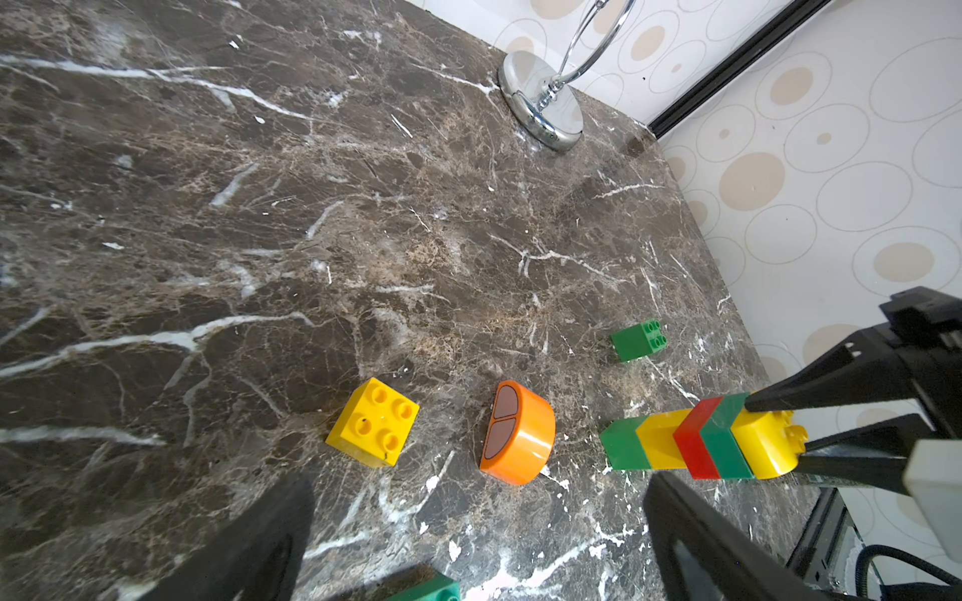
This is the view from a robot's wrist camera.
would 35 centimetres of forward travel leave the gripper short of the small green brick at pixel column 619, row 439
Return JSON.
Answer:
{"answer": false}
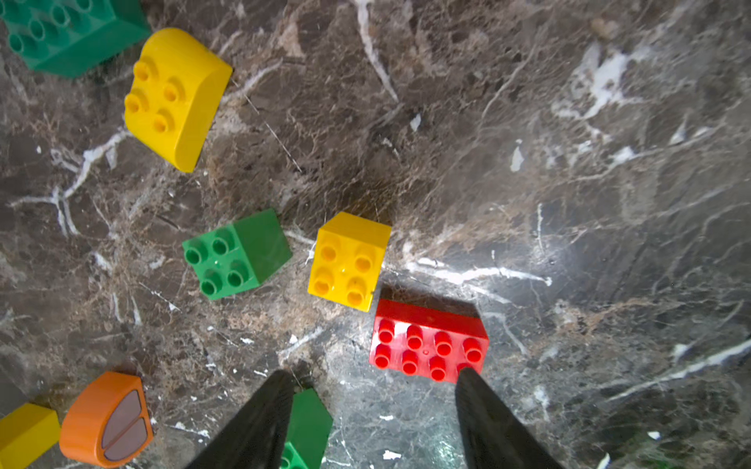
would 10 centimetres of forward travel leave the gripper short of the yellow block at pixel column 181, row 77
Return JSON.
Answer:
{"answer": false}
